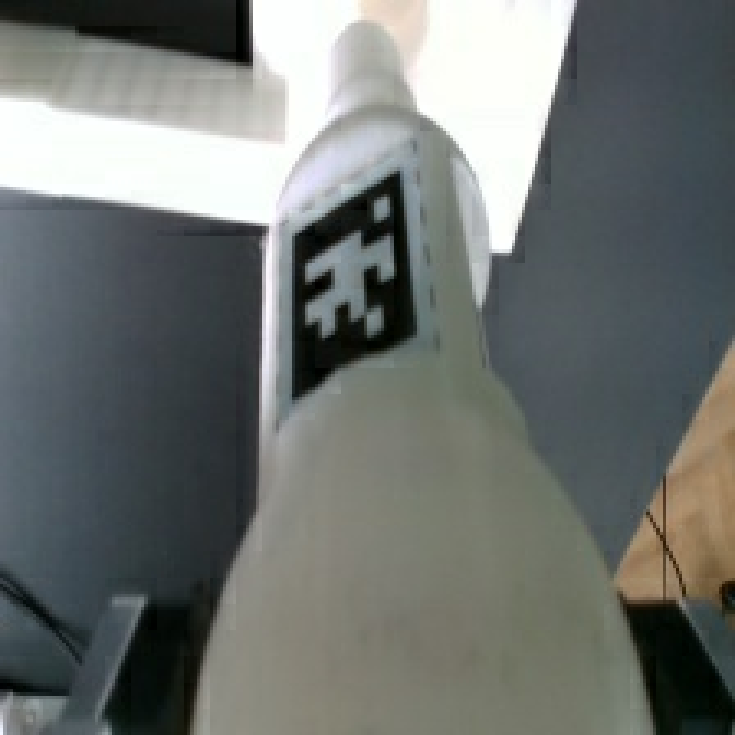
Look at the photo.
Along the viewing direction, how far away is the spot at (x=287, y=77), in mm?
195 mm
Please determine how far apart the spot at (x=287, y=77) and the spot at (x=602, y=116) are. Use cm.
13.2 cm
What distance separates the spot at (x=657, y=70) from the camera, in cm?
21.3 cm
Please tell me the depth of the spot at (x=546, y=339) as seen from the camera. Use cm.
27.2 cm
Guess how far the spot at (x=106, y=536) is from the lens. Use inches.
12.6 in
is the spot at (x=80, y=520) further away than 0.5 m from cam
no
